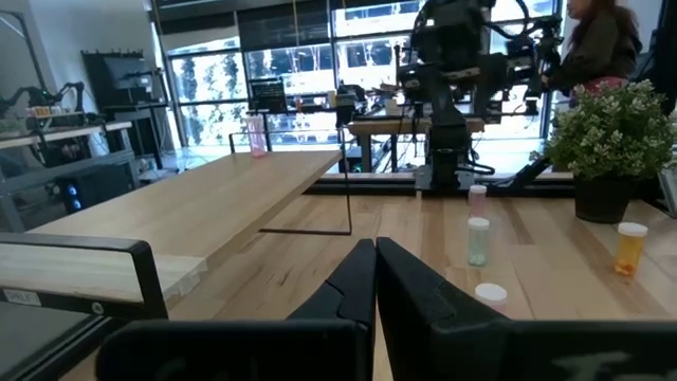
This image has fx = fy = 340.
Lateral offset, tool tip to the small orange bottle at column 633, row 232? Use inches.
right 13.2 inches
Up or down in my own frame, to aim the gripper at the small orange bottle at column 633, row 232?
down
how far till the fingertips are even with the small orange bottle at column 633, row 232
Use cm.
roughly 26.7 centimetres
